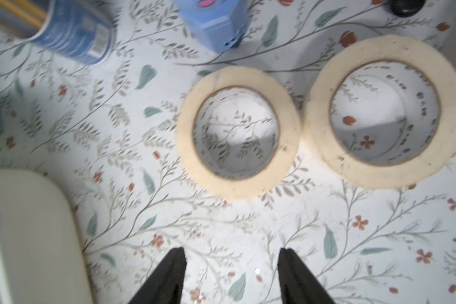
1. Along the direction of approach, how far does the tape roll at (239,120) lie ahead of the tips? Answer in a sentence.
Along the tool axis, the tape roll at (239,120) sits beyond the tool tip by 144 millimeters.
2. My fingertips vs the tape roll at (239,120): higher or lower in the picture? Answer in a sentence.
In the picture, the fingertips appear lower than the tape roll at (239,120).
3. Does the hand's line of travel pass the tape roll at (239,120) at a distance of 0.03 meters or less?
Yes.
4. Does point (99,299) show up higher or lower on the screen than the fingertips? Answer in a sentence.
In the 2D image, point (99,299) appears lower than the fingertips.
